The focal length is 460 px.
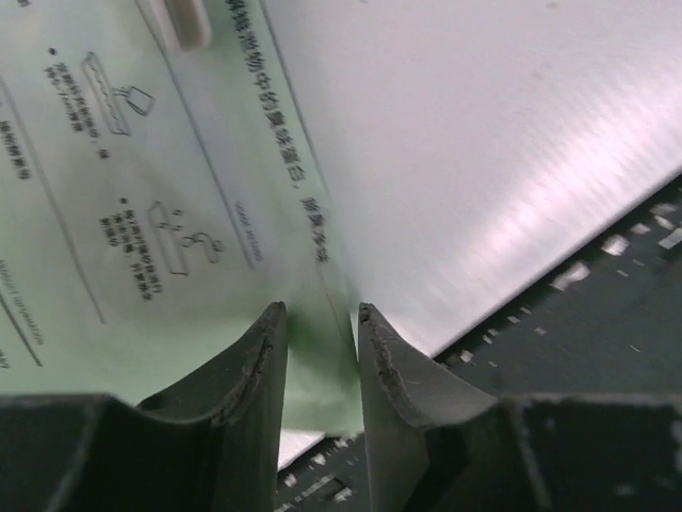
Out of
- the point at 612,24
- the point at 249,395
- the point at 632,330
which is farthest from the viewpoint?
the point at 632,330

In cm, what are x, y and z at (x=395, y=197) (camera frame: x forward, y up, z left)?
(14.2, 1.8, -1.7)

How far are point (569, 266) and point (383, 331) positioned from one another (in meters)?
0.065

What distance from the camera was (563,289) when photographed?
141mm

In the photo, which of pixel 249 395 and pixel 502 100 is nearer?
pixel 249 395

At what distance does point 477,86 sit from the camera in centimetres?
12.7

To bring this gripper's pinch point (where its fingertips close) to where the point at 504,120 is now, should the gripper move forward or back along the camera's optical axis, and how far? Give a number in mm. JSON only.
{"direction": "back", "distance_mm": 20}

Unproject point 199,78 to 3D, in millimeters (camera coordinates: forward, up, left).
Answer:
(131, 51, 41)

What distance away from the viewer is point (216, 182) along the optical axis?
136mm

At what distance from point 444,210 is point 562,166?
0.112 feet

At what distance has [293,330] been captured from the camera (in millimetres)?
148

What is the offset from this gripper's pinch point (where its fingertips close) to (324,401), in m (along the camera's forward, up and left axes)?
(0.005, -0.031, 0.000)

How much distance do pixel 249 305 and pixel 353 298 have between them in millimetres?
34

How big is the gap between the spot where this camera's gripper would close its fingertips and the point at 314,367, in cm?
1.9

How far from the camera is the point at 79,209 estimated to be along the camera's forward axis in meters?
0.133

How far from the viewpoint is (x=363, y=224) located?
0.479 ft

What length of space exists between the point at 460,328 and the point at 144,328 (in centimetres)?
10.2

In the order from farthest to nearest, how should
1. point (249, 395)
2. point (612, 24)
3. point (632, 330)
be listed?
1. point (632, 330)
2. point (612, 24)
3. point (249, 395)

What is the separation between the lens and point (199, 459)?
0.050 m

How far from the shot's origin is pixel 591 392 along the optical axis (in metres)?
0.149

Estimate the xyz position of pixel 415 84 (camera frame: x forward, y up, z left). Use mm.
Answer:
(130, 48, -21)

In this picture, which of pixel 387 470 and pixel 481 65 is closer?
pixel 387 470

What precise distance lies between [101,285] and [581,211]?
14.4 centimetres

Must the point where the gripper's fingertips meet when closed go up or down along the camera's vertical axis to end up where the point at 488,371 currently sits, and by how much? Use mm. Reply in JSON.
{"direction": "down", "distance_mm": 20}

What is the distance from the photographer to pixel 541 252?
139mm

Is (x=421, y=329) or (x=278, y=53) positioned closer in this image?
(x=278, y=53)

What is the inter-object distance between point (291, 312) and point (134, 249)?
0.052m
